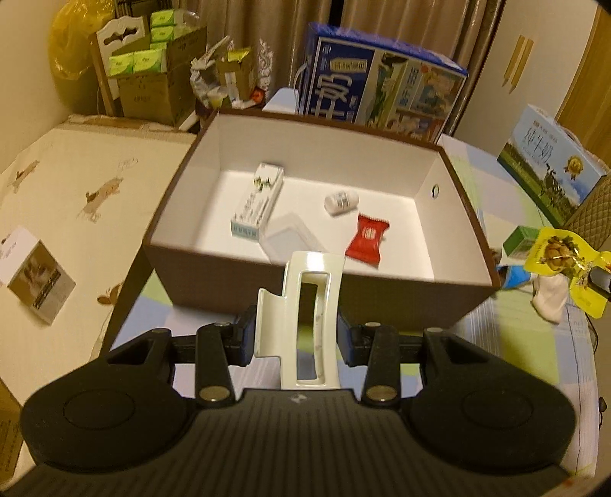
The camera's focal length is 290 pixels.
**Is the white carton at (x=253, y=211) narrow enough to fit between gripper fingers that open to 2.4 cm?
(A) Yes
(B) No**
B

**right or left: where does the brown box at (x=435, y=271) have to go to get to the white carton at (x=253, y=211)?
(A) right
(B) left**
B

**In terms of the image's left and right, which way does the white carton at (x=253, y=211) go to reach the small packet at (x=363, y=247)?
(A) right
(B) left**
A

